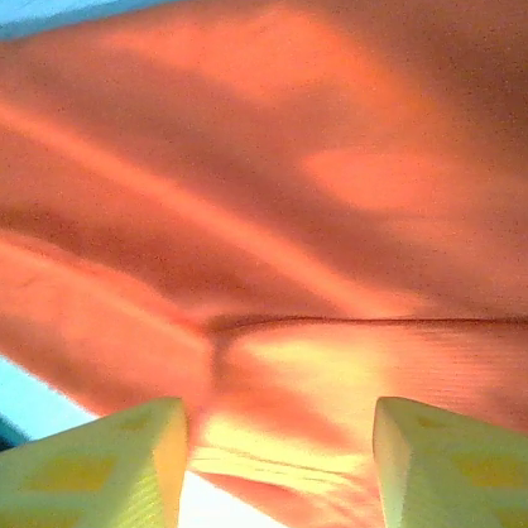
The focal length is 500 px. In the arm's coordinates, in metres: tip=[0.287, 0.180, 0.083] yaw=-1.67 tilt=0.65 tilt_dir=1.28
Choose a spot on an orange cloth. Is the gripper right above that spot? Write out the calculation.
Orange cloth: pixel (279, 205)
Spot straight below the gripper: (416, 295)
Error right in the image ≈ -0.050 m
Error up in the image ≈ 0.018 m
Image right, in the arm's axes = (cos(yaw), sin(yaw)) = (cos(-1.67), sin(-1.67)) = (-0.099, -0.995)
Image up, in the arm's axes = (-sin(yaw), cos(yaw)) = (0.995, -0.099)
Move = error right × image right + error up × image up = -0.050 × (-0.099, -0.995) + 0.018 × (0.995, -0.099) = (0.023, 0.048) m
Target = tip + move = (0.287, 0.180) + (0.023, 0.048) = (0.310, 0.228) m
Distance to move = √(0.023² + 0.048²) = 0.053 m
Lined up (within 0.02 m)? 0.053 ≥ 0.02, so no
